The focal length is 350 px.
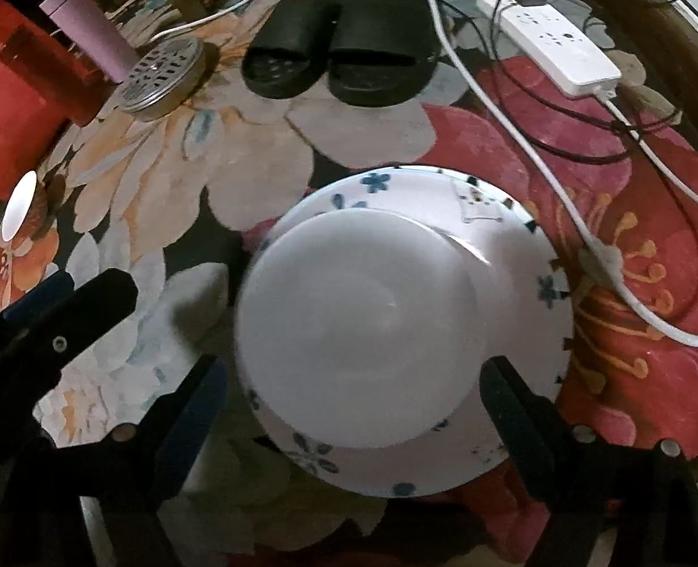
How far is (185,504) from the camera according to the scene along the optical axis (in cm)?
23.8

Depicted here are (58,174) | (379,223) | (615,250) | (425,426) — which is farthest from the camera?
(58,174)

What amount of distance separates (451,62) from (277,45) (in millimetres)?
178

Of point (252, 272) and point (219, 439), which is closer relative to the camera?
point (252, 272)

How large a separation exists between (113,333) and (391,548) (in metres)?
0.32

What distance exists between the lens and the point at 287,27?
0.28 metres

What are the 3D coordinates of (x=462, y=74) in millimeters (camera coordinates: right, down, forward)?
(106, -194, 271)

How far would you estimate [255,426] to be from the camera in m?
0.25

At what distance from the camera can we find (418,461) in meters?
0.17

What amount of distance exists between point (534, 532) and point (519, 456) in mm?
188

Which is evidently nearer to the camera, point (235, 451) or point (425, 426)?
point (425, 426)

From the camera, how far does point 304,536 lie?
0.21 metres

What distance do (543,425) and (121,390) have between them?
347 millimetres

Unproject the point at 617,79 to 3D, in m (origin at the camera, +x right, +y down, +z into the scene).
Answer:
(0.279, -0.208, 0.232)

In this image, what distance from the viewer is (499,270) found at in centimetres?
19.0

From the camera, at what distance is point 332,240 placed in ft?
0.50

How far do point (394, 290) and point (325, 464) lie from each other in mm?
107

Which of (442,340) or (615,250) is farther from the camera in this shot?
(615,250)

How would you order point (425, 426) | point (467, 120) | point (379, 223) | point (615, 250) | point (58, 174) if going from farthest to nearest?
point (58, 174) → point (467, 120) → point (615, 250) → point (379, 223) → point (425, 426)

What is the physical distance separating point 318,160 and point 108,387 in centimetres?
30.6

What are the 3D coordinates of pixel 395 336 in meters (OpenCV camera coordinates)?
(0.019, 0.022, 0.143)

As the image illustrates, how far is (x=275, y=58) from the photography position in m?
0.32

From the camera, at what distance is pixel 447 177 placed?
186 millimetres
